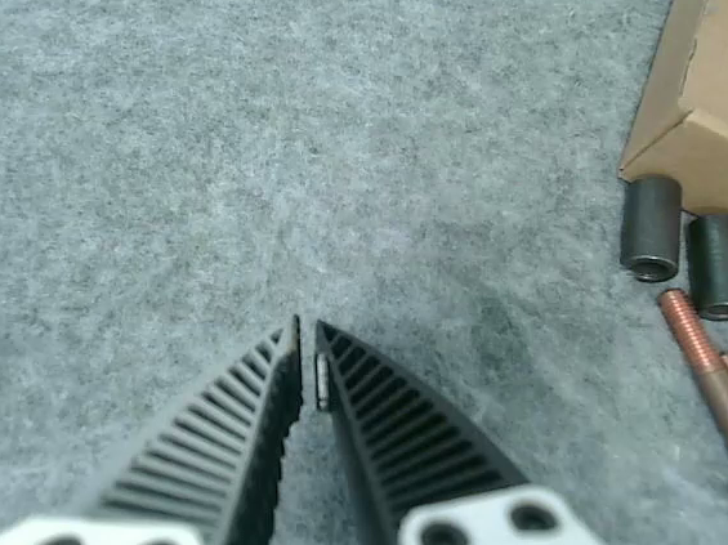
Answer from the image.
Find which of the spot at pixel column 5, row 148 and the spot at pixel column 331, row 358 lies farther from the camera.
the spot at pixel column 5, row 148
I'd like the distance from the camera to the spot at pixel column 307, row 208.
approx. 19.7 cm
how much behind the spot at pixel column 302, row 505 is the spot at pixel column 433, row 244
approx. 3.5 cm
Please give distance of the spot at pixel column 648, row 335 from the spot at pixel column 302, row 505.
approx. 12.4 cm
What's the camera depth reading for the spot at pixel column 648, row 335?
approx. 19.4 cm
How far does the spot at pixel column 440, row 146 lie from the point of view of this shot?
approx. 21.4 cm
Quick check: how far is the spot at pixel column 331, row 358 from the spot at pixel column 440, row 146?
approx. 11.8 cm
